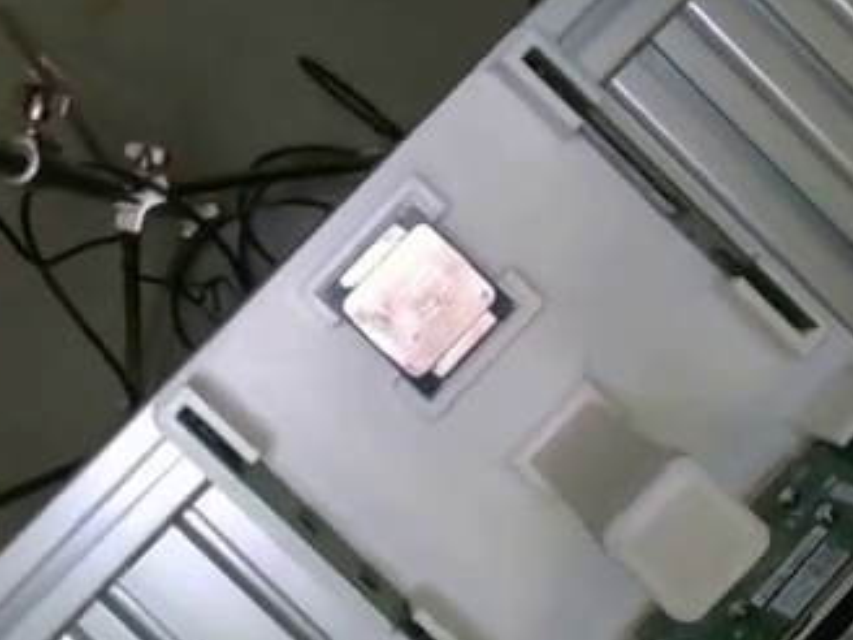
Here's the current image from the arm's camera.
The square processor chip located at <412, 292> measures 0.050 metres across.
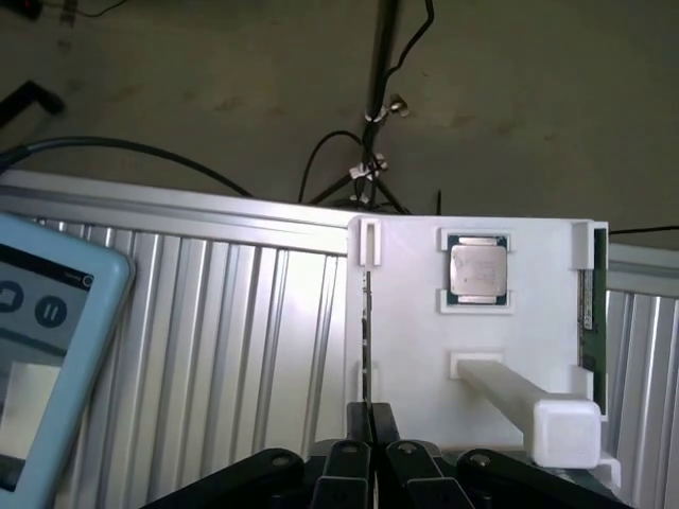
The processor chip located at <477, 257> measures 0.043 metres across.
